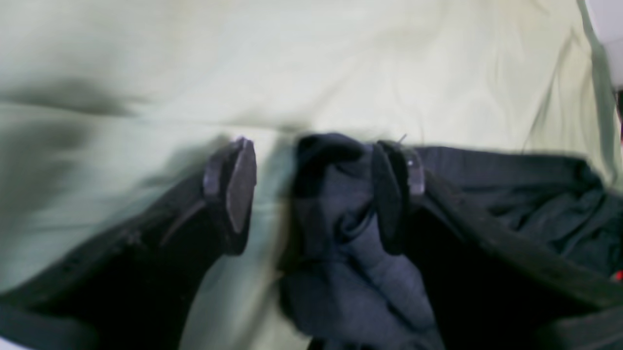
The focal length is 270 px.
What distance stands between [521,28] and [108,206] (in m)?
0.418

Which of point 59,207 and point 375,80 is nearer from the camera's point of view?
point 59,207

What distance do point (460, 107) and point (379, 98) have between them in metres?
0.092

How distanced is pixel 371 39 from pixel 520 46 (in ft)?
0.712

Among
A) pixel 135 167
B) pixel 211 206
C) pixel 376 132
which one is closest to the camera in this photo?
pixel 211 206

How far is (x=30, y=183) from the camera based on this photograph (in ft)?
0.333

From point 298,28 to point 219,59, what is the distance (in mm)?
57

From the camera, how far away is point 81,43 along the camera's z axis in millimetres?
112

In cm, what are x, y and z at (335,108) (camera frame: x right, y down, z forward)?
(1.2, -4.6, 17.5)

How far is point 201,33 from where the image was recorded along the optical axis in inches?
5.47

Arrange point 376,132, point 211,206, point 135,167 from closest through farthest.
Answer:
point 211,206 → point 135,167 → point 376,132

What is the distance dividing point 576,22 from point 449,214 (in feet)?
1.703

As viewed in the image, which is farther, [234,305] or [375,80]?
[375,80]

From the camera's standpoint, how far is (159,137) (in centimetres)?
12.6

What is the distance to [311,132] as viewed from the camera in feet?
0.540

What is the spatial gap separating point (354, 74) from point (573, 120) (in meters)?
0.351

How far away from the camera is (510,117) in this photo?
272 millimetres

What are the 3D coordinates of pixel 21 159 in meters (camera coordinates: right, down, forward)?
(-0.115, -0.007, 0.101)

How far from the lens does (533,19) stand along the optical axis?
0.316 meters

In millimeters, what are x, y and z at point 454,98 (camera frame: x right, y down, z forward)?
(122, -70, 233)

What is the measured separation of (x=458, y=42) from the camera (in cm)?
24.4

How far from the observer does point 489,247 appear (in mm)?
57

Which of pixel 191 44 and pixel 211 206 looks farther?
pixel 191 44
